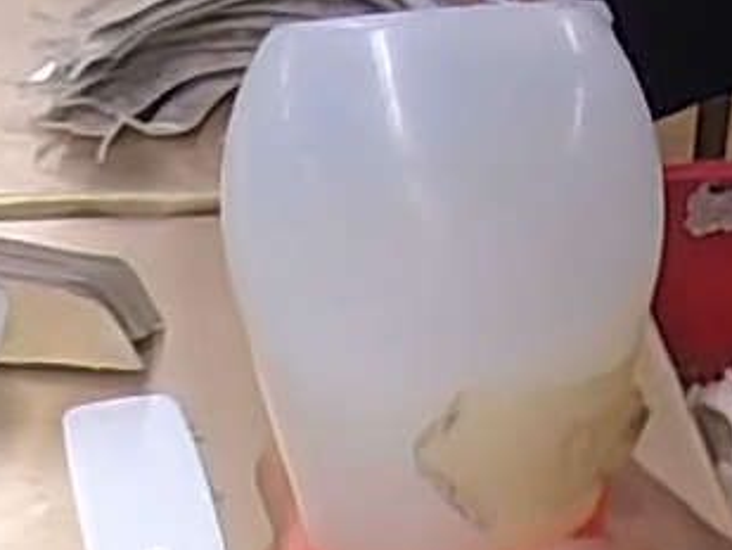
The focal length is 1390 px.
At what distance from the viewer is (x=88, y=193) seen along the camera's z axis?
715mm

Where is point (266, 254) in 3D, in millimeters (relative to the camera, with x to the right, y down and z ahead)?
(-18, -4, 245)

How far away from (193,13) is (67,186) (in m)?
0.122

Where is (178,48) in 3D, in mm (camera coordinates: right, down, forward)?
(-105, -126, 769)

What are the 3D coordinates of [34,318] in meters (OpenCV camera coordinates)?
(-0.143, 0.020, 0.592)

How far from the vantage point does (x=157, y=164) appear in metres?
0.741

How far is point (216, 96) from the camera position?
76.6 centimetres

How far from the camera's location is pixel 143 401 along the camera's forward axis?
601 millimetres

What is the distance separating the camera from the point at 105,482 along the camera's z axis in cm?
56.1

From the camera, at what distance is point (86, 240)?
694 millimetres

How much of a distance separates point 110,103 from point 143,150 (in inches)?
1.38

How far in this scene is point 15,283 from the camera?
58.2cm

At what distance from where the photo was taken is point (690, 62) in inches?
47.77

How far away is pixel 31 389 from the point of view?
60.3 cm
